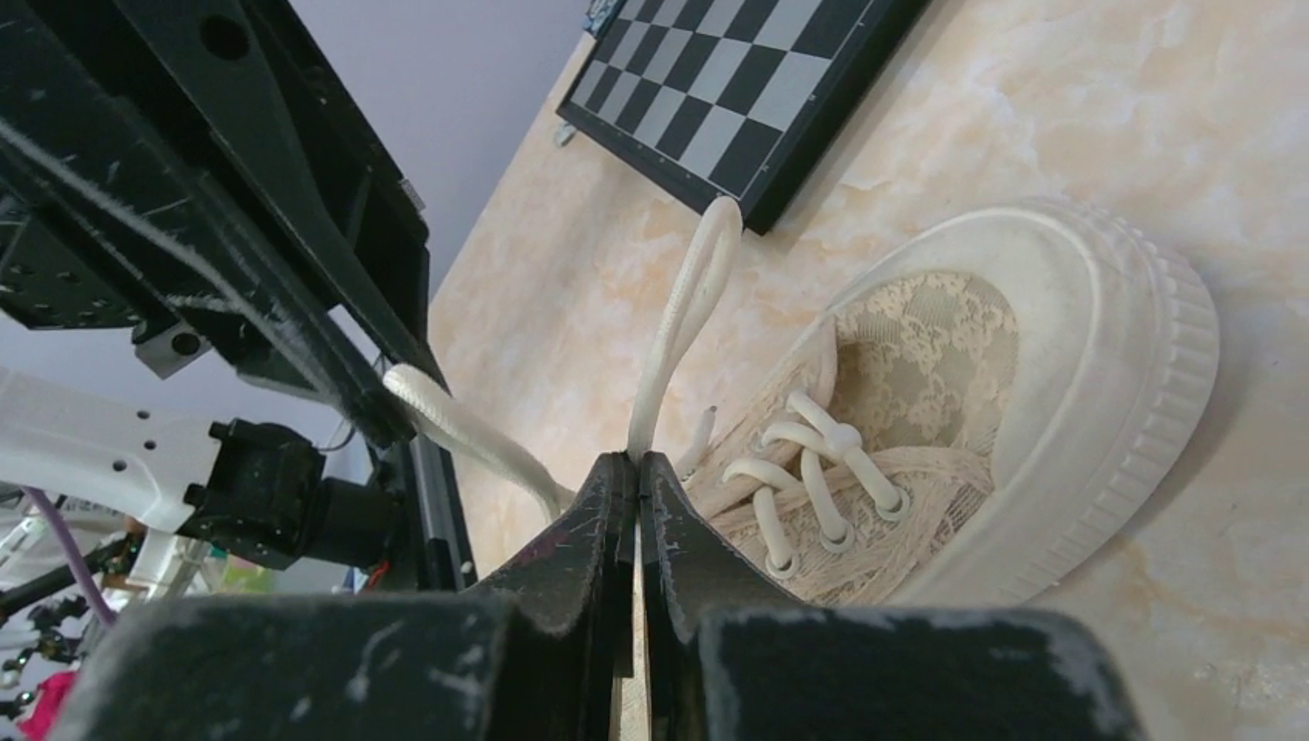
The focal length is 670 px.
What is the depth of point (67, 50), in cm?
11.7
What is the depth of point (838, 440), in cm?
17.3
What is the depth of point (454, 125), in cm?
68.4
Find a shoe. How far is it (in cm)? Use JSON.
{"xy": [956, 439], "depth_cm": 16.4}
